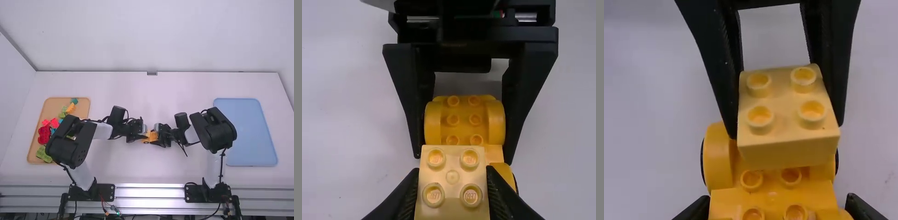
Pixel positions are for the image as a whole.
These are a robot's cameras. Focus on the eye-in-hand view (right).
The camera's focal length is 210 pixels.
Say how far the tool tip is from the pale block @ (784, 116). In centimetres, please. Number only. 4.6
